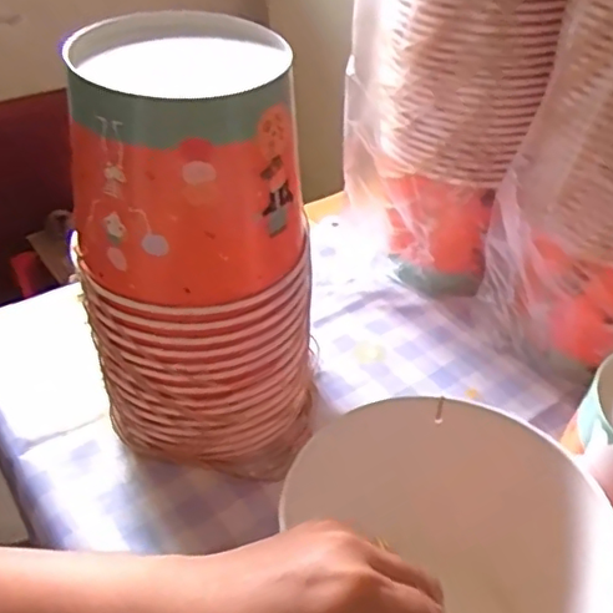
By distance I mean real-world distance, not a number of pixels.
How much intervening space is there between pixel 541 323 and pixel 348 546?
1.323 ft

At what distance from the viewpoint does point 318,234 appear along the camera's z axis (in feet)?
2.597

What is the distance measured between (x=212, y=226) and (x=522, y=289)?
305 millimetres

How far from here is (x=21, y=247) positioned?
1152mm

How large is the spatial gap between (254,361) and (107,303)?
0.107 metres

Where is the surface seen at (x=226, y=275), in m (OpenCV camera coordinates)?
(-0.050, -0.018, 0.436)

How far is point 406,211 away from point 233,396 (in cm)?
26.7

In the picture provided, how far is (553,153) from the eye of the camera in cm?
51.3

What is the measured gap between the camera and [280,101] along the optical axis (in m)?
0.409

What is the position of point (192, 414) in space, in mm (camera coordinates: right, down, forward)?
(-82, 79, 501)

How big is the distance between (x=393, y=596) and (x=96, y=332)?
0.311 meters

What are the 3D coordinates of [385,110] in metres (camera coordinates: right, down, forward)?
(0.072, -0.177, 0.646)

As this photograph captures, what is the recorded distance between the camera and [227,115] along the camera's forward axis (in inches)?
15.40

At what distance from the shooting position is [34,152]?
1062 millimetres

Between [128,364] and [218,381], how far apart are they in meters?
0.064

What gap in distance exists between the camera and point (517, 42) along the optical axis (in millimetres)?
541

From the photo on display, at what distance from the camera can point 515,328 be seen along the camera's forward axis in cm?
61.6

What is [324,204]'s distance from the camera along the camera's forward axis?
0.847m
